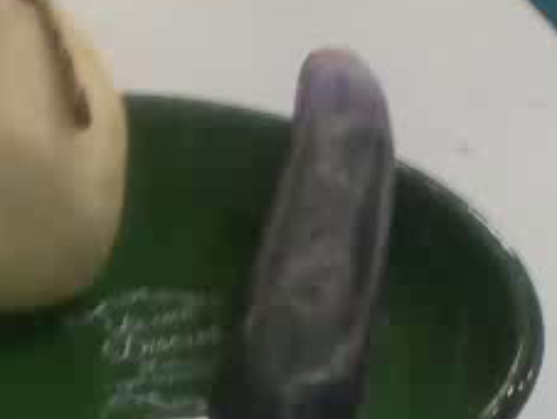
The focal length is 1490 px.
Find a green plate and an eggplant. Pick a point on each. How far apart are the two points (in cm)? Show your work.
Green plate: at (60, 417), depth ≈ 41.8 cm
Eggplant: at (289, 380), depth ≈ 39.0 cm
Difference across the image ≈ 6.5 cm
Depth difference = 41.8 - 39.0 = 2.8 cm
Distance = sqrt(difference across the image^2 + depth difference^2) = sqrt(6.5^2 + 2.8^2) = 7.1 cm
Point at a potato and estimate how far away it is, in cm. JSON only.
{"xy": [11, 134], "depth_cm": 40.8}
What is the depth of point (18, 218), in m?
0.417
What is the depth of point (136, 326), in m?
0.457
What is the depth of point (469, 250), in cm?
46.7
